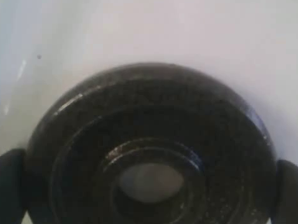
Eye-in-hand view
Is the plate @ (160,116) at less than 6.1 inches from the camera?
Answer:
Yes
Is pixel (257,132) at less than 2 inches from the camera?
Answer:
No
Is pixel (216,67) at less than 2 inches from the camera?
Answer:
No
Is pixel (246,58) at less than 2 inches from the camera?
Answer:
No
Is pixel (113,56) at less than 6 inches from the camera?
Answer:
Yes
Is pixel (189,31) at less than 1.7 inches from the camera?
Answer:
No
